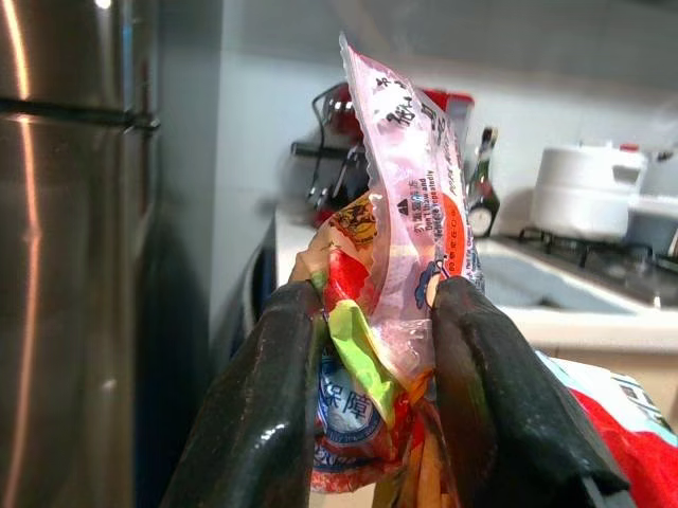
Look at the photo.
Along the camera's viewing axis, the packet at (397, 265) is 9 cm out.
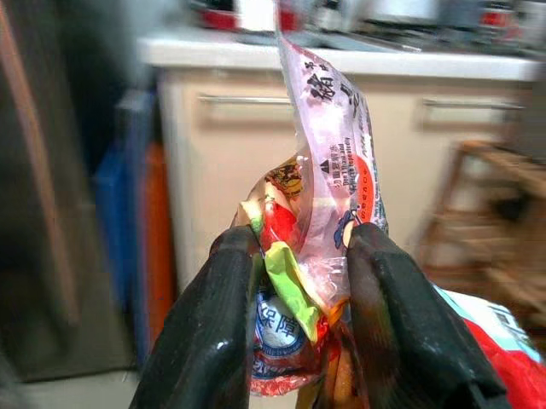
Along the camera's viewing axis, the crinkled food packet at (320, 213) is 9 cm out.
